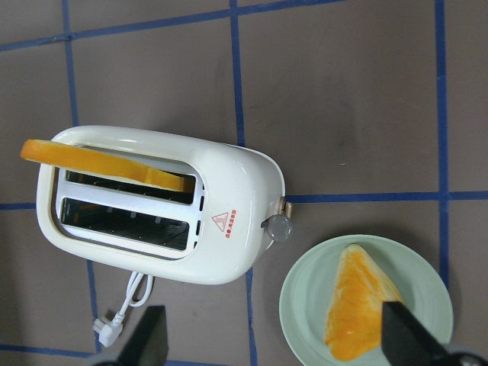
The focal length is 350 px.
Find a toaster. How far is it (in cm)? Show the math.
Location: (203, 235)
Edges: (38, 182), (291, 228)
Apparent size = √((291 − 38)² + (228 − 182)²) = 257 px
True size ≈ 24.5 cm
Distance from the camera = focal length × true size ÷ apparent size = 350 × 24.5 ÷ 257 = 33.4 cm
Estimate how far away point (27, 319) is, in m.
0.571
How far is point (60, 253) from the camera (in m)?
0.544
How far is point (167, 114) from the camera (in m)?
0.478
